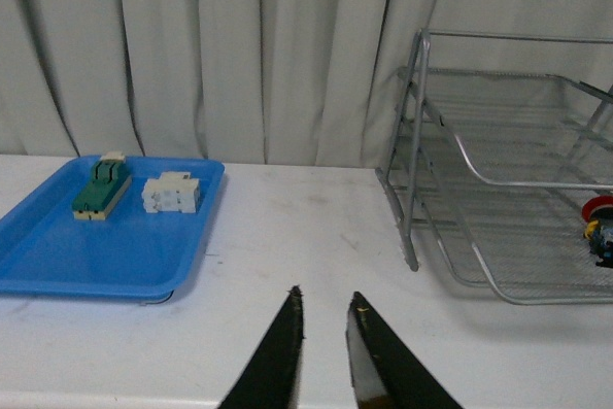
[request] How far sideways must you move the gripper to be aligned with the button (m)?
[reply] 0.290 meters right
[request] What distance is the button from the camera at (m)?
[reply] 0.382 meters
